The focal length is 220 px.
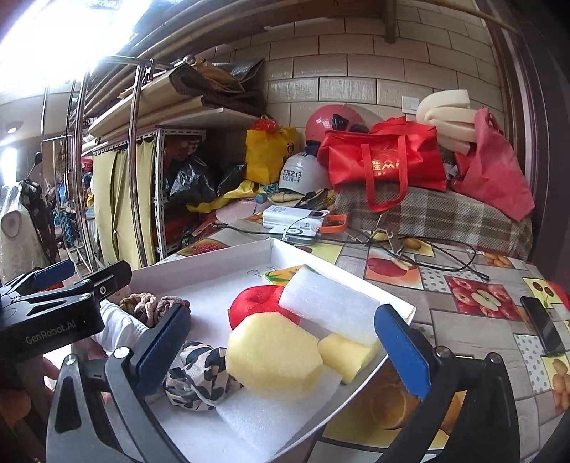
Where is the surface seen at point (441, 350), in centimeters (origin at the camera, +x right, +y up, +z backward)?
(6.2, -4.3, -6.1)

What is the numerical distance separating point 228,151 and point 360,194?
79.8 centimetres

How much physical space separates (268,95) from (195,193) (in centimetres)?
63.2

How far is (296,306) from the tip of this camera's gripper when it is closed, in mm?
47

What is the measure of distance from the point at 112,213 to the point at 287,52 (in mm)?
1387

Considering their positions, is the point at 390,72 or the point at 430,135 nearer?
the point at 430,135

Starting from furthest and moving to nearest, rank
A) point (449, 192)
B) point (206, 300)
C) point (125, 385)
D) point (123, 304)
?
point (449, 192), point (206, 300), point (123, 304), point (125, 385)

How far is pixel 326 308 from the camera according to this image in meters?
0.169

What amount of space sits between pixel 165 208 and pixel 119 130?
21.00 inches

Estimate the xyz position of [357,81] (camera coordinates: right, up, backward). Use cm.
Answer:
(34.4, 72.9, -76.4)

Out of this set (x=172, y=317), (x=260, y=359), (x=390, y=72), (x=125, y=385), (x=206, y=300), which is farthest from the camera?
(x=390, y=72)

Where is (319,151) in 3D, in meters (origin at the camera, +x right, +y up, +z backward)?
(0.122, 0.294, -0.672)

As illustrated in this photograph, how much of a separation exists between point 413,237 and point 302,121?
0.760m

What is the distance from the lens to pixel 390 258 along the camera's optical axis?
397 mm

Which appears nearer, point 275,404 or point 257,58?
point 275,404

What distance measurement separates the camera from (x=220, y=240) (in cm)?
43.4

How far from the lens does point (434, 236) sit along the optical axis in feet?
1.801

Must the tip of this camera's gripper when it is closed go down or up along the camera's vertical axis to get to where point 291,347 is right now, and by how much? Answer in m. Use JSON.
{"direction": "down", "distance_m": 0.031}

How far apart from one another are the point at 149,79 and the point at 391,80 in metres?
1.005

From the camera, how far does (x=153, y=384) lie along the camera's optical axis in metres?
0.059

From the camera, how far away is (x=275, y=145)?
790 millimetres

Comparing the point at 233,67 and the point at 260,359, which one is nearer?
the point at 260,359

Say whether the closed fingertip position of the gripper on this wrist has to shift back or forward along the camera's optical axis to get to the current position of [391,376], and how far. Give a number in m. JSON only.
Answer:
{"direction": "forward", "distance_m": 0.028}

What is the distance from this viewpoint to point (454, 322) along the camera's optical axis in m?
0.212

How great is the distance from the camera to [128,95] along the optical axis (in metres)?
0.632

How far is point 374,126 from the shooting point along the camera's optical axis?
0.623m

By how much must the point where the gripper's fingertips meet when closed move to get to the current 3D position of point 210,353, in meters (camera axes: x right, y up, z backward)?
(-0.052, -0.041, -0.004)
